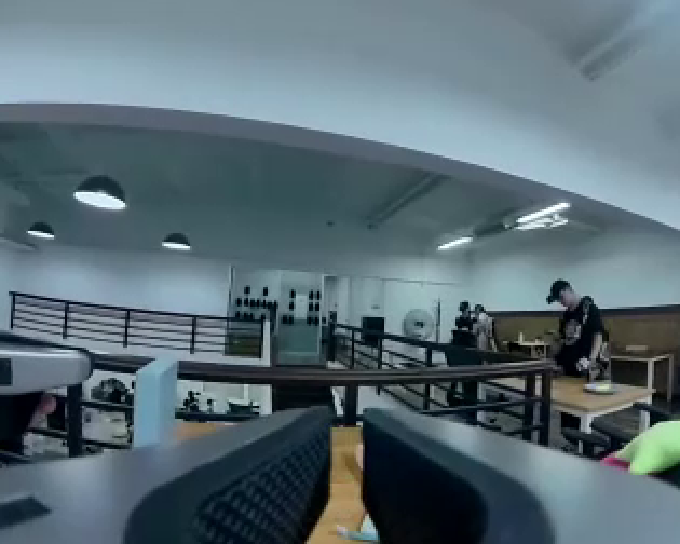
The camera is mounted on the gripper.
Input: The spot located at column 365, row 529 or the point at column 601, row 113: which one is farther away from the camera?
Output: The point at column 601, row 113
Input: Need depth of the point at column 443, row 376 from the camera. [m]
Output: ~1.6 metres
Input: How far away does the point at column 150, row 31 sit from the point where this was shot, in m?
Output: ~1.3 metres
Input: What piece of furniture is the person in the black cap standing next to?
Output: A wooden table
Input: If I drew a straight line from the spot located at column 365, row 529 to the point at column 443, row 376, how long would it be, in m?
Output: ~1.1 metres
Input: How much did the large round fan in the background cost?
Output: I can't tell what the fan cost from this photo.
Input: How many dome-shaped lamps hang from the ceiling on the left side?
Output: Three
